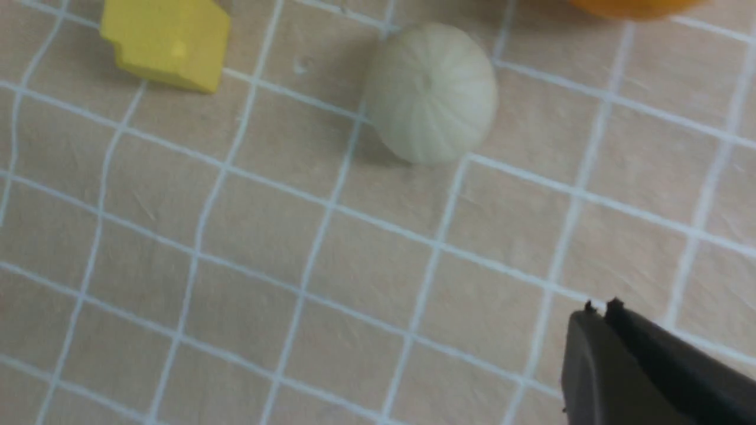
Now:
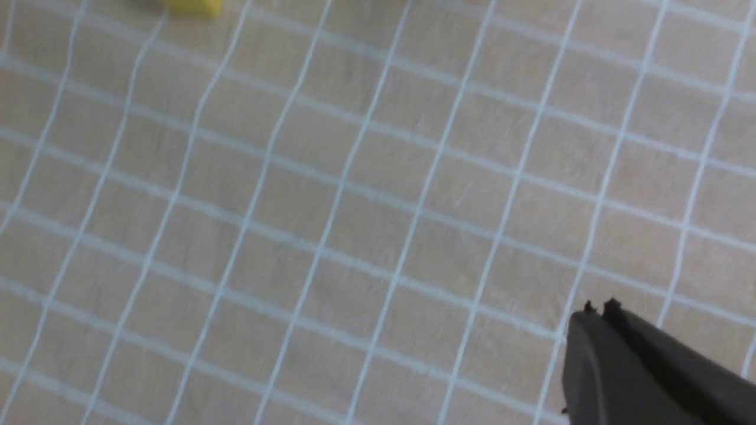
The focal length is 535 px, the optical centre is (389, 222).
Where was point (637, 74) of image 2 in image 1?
out of view
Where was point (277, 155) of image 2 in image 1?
[314, 299]
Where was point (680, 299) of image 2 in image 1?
out of view
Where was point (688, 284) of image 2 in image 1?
out of view
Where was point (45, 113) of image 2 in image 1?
out of view
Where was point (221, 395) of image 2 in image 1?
out of view
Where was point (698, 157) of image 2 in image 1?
out of view
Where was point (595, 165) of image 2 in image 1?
out of view
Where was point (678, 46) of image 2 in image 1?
out of view
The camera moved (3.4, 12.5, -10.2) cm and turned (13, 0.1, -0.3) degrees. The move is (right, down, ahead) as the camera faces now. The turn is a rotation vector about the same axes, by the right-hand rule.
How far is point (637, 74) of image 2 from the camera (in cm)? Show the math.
In image 1: out of view, so can't triangulate
Depth by eye ≈ 30.3 cm
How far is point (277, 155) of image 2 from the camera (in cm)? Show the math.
In image 1: (314, 299)
Lens distortion: small
With the camera's turn undone = (314, 299) rotated by (-13, -0.1, 0.3) degrees = (308, 429)
Shift in y = 429 − 155 = 274 px
Pixels from centre = 429 − 222 = 207 px
Depth = (focal length × move down − pixels from centre × move ahead) ÷ shift = (535 × 12.5 − 207 × (-10.2)) ÷ 274 = (6687.5 − (-2111.4)) ÷ 274 = 8798.9 ÷ 274 = 32.1 cm
